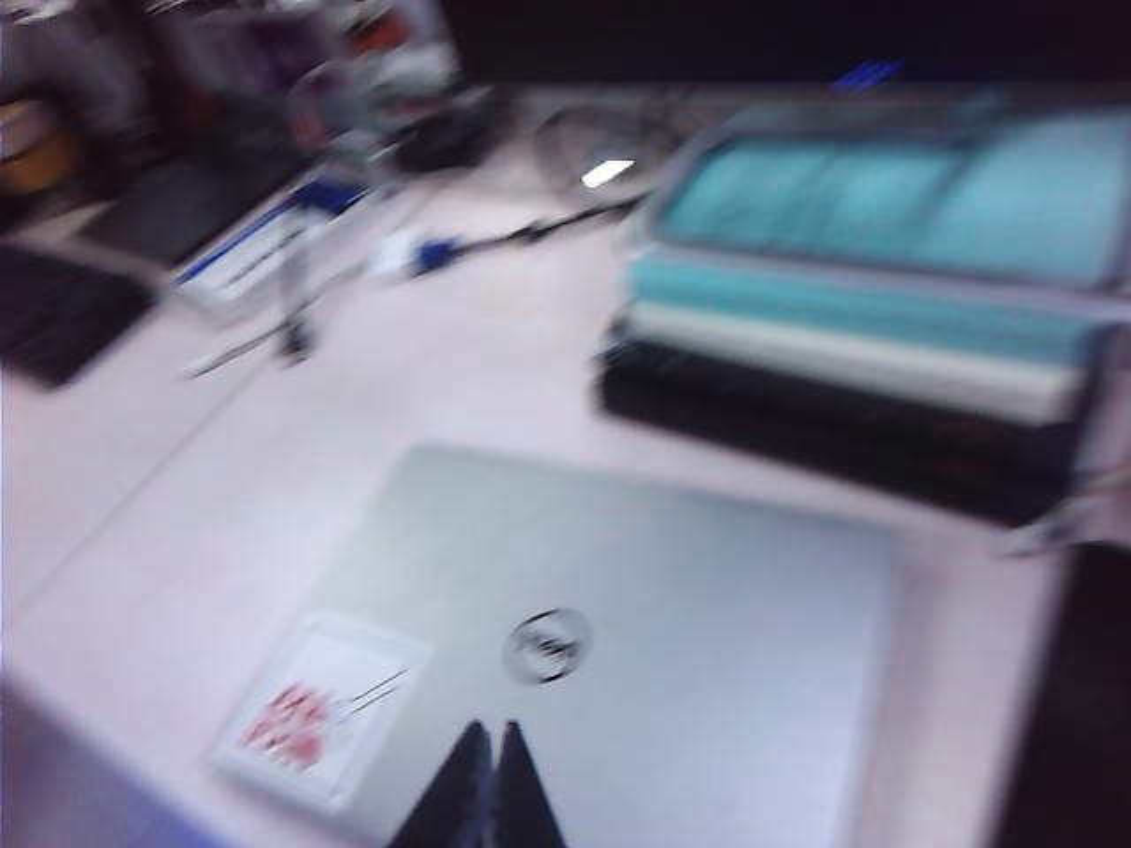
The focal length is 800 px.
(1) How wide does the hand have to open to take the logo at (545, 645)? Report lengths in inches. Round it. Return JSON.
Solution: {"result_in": 2}
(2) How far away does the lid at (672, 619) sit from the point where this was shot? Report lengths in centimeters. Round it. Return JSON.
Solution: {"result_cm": 42}
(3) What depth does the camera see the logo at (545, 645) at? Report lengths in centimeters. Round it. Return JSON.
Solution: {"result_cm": 43}
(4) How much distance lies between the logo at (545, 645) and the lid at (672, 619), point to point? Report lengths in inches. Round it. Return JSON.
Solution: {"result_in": 3}
